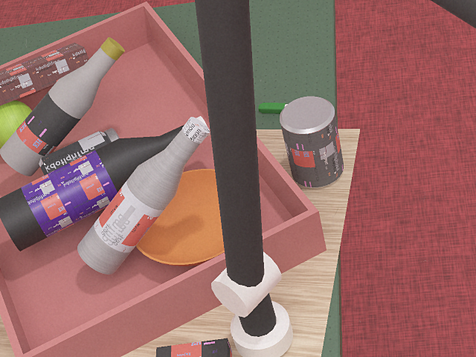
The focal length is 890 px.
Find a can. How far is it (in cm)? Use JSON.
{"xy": [312, 141], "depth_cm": 116.7}
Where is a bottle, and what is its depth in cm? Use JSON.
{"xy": [59, 111], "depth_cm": 125.7}
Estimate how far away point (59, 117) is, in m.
1.259
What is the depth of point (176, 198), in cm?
124.6
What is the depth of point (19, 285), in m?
1.211
